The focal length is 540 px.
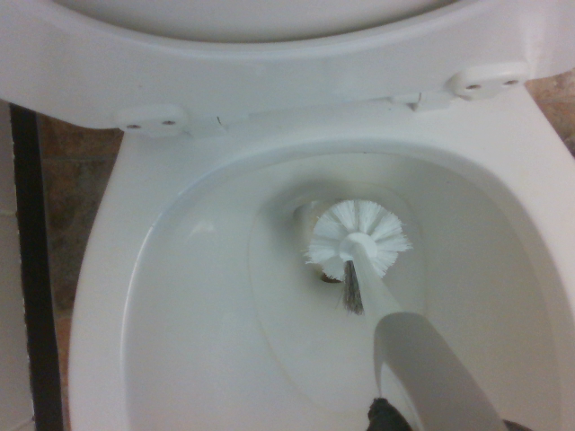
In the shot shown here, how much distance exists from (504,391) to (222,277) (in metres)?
0.23

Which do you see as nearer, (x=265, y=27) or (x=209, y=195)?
(x=265, y=27)

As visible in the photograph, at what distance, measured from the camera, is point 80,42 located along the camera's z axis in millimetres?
224

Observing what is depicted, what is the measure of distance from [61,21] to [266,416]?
1.181ft

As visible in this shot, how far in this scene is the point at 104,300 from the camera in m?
0.34

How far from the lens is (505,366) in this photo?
402 millimetres

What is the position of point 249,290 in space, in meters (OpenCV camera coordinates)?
(-0.035, 0.072, 0.490)

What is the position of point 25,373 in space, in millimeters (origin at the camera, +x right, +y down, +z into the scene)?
(-302, 188, 631)

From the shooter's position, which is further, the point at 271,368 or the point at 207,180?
the point at 271,368

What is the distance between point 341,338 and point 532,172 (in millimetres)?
257

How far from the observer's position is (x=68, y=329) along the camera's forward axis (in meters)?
0.72

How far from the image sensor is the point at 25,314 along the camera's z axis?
646mm

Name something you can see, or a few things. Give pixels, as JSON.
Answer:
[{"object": "brush", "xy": [360, 239]}]

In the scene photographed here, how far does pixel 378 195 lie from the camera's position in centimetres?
50.9

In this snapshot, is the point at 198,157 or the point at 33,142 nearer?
the point at 198,157

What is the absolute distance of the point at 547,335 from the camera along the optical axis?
349 millimetres

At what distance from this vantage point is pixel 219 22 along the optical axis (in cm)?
23.0

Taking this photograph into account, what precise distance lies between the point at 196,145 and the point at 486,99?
18.1 cm
